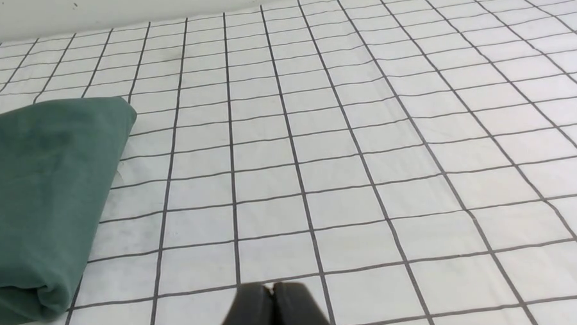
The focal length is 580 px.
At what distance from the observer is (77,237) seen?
0.339 m

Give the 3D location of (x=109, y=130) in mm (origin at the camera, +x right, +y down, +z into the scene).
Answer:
(-133, -24, 427)

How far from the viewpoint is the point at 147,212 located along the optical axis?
1.293ft

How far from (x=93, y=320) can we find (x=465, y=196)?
0.239 meters

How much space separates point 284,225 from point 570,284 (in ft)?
0.527

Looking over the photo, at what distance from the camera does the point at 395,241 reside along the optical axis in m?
0.348

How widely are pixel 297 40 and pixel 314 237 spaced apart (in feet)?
1.088

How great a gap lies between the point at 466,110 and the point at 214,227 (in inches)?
9.01

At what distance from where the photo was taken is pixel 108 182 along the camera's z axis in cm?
40.0

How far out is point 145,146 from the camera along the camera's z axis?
1.549 ft

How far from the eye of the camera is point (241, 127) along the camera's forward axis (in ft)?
1.594

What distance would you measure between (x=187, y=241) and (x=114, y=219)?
2.40 inches

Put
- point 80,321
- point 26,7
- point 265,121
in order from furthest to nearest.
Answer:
point 26,7 → point 265,121 → point 80,321

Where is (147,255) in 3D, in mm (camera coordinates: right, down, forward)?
(-88, 58, 356)

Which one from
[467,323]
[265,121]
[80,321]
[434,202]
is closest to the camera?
[467,323]

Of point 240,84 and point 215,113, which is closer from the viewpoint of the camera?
point 215,113

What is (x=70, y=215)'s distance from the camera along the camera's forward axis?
1.126 feet

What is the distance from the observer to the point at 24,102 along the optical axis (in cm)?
56.7

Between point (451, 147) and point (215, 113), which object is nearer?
point (451, 147)

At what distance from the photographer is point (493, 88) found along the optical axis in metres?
0.500

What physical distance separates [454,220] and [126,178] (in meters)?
0.236

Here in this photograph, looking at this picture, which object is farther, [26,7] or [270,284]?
[26,7]

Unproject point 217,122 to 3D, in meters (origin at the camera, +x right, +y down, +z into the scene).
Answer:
(-0.061, -0.034, 0.496)
